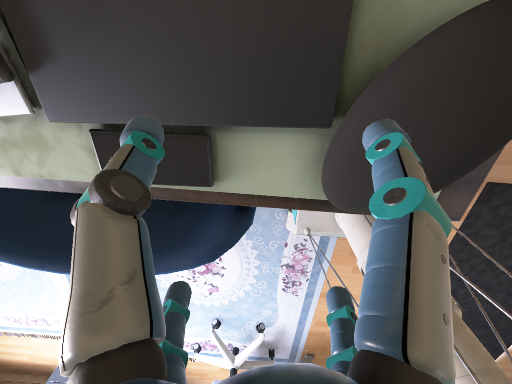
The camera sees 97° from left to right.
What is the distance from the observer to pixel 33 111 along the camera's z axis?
25.1 centimetres

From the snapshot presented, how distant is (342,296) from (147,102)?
25.4cm

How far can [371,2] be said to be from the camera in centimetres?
21.1

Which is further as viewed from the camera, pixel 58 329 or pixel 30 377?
pixel 30 377

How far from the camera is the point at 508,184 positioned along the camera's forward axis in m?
1.095

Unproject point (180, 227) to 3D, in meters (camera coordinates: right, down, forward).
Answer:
(-0.129, 0.061, 0.385)

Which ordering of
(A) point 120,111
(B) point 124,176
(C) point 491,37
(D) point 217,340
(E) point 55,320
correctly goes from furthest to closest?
(E) point 55,320 > (D) point 217,340 > (A) point 120,111 > (C) point 491,37 > (B) point 124,176

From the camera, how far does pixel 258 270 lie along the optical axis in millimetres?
1422

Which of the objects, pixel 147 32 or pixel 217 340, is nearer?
pixel 147 32

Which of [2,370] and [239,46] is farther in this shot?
[2,370]

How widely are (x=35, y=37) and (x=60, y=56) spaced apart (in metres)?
0.024

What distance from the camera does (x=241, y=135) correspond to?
0.274m

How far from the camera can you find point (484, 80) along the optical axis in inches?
7.09

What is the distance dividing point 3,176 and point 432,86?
51.9 cm

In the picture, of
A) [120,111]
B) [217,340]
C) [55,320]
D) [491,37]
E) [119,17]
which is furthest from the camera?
[55,320]

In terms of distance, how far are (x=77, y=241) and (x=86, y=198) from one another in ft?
0.040

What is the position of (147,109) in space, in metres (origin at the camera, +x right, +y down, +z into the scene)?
(-0.118, -0.089, 0.244)

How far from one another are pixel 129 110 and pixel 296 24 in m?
0.190

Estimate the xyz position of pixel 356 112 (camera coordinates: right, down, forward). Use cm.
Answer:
(9.6, -7.6, 21.5)

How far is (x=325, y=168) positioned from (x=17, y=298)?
95.14 inches

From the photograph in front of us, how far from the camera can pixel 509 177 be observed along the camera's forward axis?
3.551 feet

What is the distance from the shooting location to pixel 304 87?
0.229 meters

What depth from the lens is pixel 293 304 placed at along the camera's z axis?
5.142 feet
